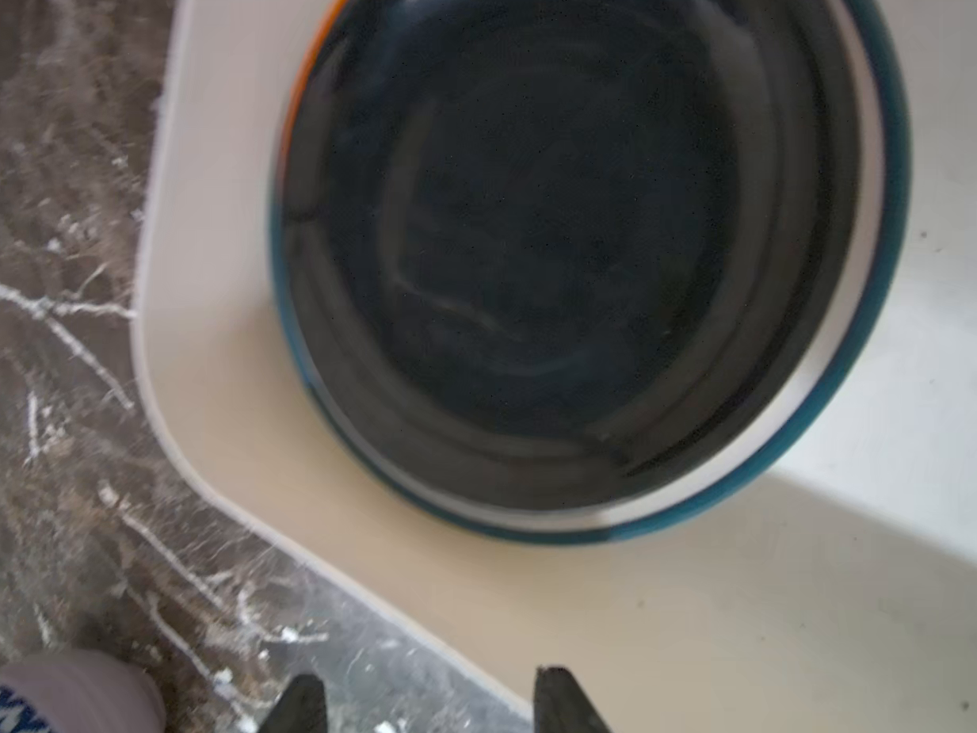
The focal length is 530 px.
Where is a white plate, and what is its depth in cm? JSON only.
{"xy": [870, 171], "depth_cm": 12.0}
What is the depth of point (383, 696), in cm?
25.1
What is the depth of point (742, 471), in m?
0.142
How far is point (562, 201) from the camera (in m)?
0.142
